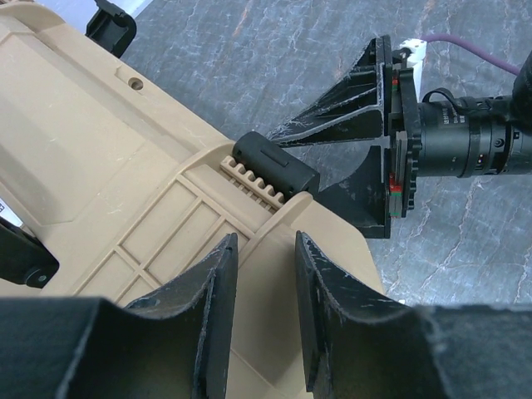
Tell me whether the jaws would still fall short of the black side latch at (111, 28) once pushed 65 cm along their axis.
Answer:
No.
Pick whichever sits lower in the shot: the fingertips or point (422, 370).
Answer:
Point (422, 370).
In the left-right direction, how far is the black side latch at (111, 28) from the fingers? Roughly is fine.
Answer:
Left by 16 cm.
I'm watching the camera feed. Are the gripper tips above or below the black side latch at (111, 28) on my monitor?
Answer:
Below.
